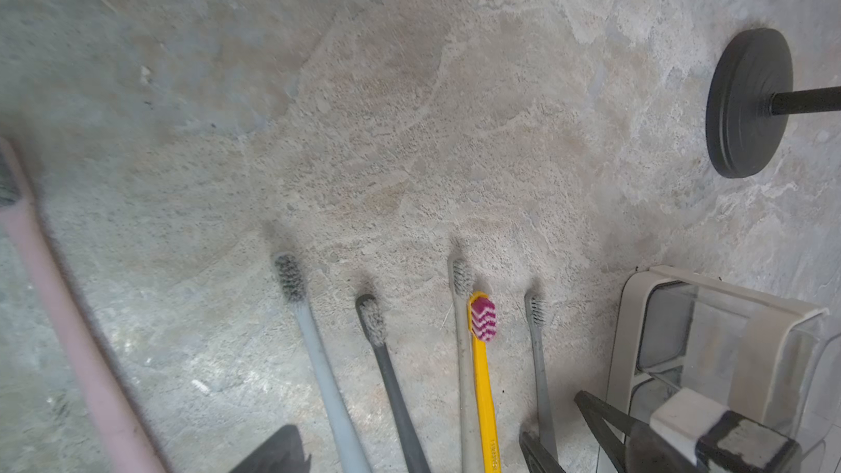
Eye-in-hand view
| gripper line-up move for the black stand located at (x=752, y=102) | Right 0.229 meters; up 0.053 meters |
| left or right from the fingertips to the grey toothbrush located at (x=369, y=312) | Left |
| end effector approach offset of the yellow toothbrush located at (x=479, y=305) | 0.089 meters |
| gripper advance to level with the black stand located at (x=752, y=102) | 0.231 meters |
| the grey toothbrush located at (x=369, y=312) forward separation from the gripper tips along the gripper's pointing direction | 0.062 meters |
